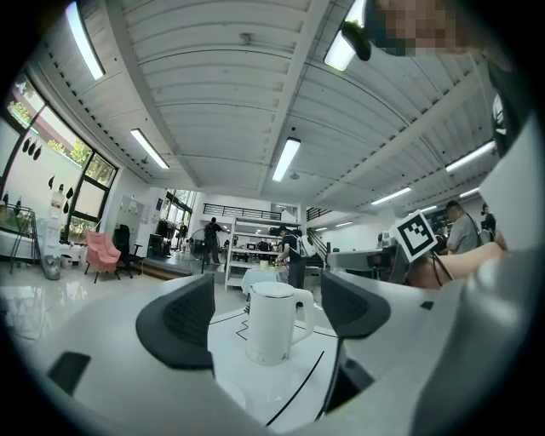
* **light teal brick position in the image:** not in the image
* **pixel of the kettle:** [271, 324]
